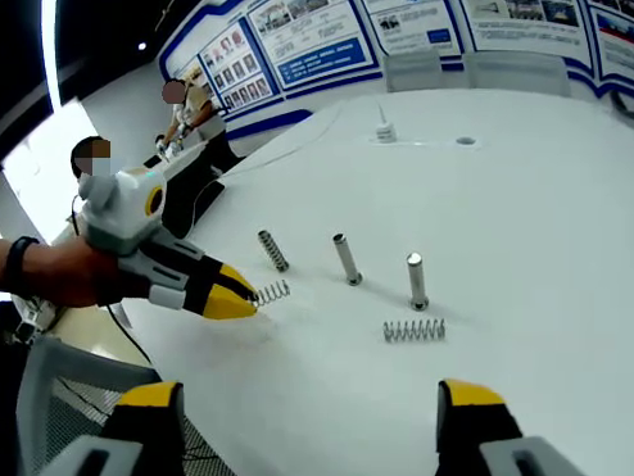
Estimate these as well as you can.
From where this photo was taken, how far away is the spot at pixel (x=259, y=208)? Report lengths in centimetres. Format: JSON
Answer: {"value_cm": 50.7}
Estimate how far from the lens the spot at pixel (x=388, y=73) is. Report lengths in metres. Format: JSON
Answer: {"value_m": 1.731}
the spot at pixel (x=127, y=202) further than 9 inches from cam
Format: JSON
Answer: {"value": false}
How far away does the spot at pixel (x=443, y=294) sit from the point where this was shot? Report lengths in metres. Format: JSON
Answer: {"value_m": 0.224}
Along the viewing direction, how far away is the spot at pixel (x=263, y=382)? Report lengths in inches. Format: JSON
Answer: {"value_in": 8.5}
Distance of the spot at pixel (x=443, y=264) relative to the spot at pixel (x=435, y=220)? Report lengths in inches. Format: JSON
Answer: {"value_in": 3.0}
